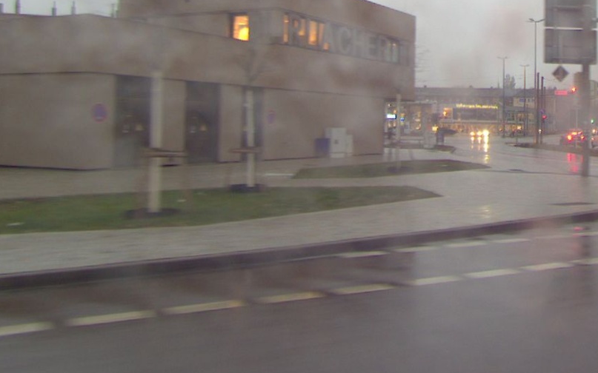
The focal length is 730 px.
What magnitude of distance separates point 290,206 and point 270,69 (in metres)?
17.7

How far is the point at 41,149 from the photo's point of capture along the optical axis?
78.4 ft

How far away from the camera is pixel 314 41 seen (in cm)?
3280

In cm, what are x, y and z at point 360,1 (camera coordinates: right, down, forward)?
(301, -884, 3573)

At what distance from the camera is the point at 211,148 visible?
28287mm

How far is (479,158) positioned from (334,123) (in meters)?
7.78

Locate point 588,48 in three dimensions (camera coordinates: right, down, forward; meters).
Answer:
(9.82, -4.45, 23.37)

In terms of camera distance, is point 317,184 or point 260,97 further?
point 260,97

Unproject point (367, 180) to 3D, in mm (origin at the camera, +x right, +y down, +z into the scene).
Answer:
(1801, -129, 19310)

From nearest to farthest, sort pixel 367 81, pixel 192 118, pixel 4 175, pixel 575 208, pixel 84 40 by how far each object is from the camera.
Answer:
pixel 575 208, pixel 4 175, pixel 84 40, pixel 192 118, pixel 367 81

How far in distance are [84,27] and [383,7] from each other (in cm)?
1879

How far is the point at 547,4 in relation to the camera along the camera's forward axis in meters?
23.3

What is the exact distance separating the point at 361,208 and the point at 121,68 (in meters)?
14.1

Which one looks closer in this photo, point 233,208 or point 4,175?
point 233,208

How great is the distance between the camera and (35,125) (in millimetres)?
24378

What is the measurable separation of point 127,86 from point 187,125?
11.8ft

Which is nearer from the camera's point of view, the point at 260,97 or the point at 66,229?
the point at 66,229

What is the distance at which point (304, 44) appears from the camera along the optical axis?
3222 cm

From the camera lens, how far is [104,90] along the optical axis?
23.8m

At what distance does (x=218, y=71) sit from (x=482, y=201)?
16520 mm

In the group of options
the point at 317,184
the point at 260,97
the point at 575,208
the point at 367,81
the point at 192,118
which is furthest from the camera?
the point at 367,81

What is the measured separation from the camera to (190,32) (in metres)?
26.5

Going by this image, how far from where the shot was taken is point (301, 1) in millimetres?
31717
